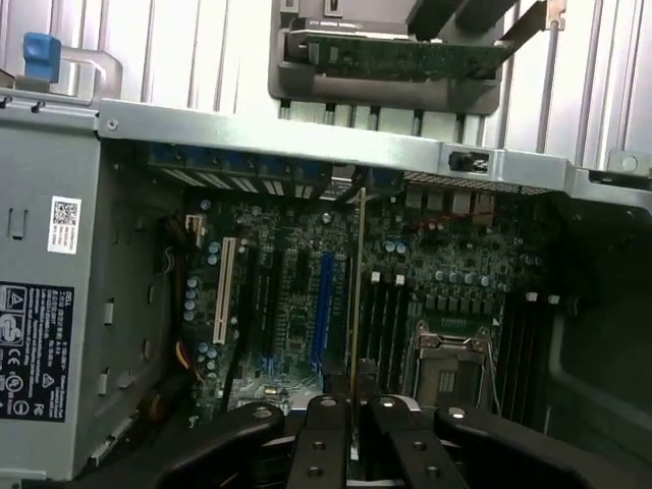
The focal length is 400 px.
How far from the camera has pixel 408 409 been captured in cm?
10.6

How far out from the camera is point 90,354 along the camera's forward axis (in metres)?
0.196

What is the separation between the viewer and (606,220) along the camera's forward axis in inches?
10.40

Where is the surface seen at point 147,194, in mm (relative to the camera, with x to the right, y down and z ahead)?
(-110, -34, 247)

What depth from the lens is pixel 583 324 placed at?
326 millimetres

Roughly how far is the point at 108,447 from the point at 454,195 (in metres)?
0.288

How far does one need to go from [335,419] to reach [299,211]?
25.2 centimetres

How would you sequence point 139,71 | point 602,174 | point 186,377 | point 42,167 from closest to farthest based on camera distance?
1. point 42,167
2. point 602,174
3. point 186,377
4. point 139,71

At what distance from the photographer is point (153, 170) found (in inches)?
9.51

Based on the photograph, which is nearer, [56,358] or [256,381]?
[56,358]

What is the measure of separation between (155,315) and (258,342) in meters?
0.088

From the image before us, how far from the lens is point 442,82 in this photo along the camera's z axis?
14.05 inches

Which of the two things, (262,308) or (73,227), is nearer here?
(73,227)

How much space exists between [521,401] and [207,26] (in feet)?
1.402

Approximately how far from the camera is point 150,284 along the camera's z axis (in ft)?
0.898

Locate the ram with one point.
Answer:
[358, 295]

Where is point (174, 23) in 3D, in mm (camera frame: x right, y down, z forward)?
(-128, -192, 338)

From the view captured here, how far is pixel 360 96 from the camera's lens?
352mm
